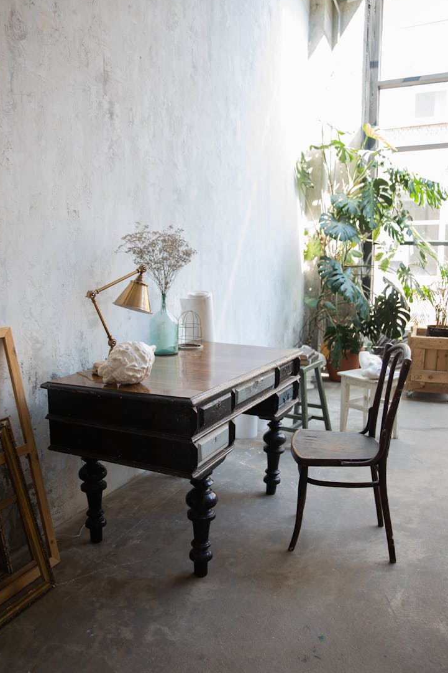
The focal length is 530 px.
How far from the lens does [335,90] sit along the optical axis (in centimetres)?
585

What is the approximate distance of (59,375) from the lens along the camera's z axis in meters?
2.32

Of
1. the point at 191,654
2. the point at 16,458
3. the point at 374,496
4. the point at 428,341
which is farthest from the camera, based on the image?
the point at 428,341

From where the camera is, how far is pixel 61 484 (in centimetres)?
238

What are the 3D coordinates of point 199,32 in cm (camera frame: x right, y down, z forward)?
(-15, -186, 326)

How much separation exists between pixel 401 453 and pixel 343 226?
229cm

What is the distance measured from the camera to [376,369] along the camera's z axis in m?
3.64

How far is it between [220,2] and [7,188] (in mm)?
2381

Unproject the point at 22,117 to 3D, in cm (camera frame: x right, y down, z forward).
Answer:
(-77, -84, 204)

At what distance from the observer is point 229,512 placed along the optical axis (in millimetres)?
2589

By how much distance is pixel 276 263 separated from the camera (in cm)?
480

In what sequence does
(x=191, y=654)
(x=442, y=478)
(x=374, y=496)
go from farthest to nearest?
(x=442, y=478)
(x=374, y=496)
(x=191, y=654)

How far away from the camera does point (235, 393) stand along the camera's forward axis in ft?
6.80

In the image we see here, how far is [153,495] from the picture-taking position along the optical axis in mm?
2744

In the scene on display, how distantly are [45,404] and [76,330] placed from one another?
0.35 meters

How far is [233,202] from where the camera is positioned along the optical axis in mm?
3885

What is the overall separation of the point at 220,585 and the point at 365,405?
208 centimetres

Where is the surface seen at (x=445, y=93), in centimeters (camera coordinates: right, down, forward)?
(241, -264, 578)

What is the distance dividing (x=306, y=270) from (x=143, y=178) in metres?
3.21

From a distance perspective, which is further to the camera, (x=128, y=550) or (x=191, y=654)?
(x=128, y=550)

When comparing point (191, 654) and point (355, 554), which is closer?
point (191, 654)

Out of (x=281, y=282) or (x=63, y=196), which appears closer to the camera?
(x=63, y=196)

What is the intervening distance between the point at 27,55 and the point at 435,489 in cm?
282
